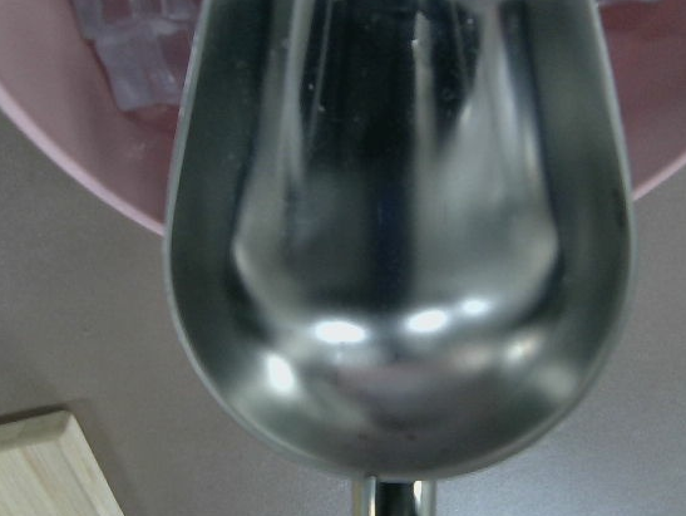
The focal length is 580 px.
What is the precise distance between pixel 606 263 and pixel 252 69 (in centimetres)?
9.2

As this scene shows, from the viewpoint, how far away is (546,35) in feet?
0.447

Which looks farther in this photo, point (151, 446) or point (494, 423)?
point (151, 446)

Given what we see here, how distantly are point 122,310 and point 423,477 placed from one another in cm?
17.3

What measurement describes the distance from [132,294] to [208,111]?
0.452 ft

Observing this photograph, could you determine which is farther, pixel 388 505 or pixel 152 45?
pixel 152 45

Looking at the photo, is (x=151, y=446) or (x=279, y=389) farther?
(x=151, y=446)

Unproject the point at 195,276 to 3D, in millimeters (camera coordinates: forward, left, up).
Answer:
(130, 33, -4)

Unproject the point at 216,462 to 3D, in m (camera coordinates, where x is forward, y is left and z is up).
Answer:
(0.296, 0.065, -0.104)

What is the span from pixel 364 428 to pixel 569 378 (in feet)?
0.155

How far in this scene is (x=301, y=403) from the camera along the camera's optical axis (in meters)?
0.126

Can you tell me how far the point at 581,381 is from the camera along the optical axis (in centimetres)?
13.0

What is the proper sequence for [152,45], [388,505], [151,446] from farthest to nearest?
[151,446]
[152,45]
[388,505]

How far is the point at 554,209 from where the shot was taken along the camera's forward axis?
0.442 feet

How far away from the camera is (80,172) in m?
0.134

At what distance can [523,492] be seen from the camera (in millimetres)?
339

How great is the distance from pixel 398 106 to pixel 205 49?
0.155 ft

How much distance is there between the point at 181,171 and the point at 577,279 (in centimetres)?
9.4

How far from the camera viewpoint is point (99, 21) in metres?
0.149

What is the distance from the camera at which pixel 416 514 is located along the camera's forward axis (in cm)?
12.3

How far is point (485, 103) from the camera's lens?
137 millimetres

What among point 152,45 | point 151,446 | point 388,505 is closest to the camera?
point 388,505

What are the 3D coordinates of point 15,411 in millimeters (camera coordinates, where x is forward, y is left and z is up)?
(266, 151, -71)
